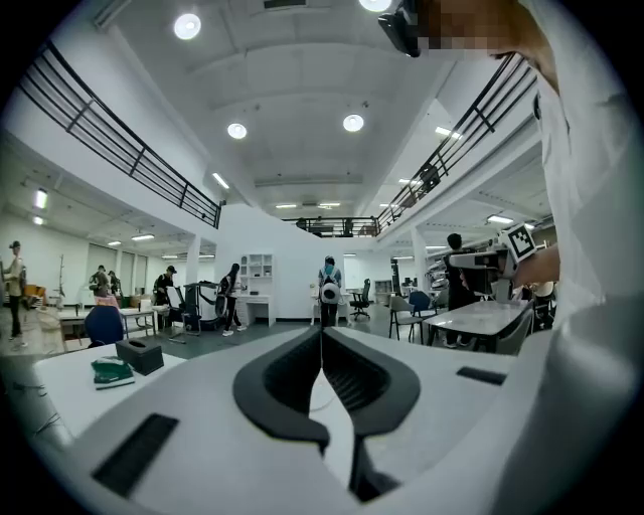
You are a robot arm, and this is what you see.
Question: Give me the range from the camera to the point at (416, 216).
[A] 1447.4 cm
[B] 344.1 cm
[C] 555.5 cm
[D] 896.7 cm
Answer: B

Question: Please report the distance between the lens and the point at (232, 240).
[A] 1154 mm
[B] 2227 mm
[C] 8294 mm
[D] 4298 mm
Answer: D

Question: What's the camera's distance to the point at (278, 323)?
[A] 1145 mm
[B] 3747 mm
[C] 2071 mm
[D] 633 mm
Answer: B

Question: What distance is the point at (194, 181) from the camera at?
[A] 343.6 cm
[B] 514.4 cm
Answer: A

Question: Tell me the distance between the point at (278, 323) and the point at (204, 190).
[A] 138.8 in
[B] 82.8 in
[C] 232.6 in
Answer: C

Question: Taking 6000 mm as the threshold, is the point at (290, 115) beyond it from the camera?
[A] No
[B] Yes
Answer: A

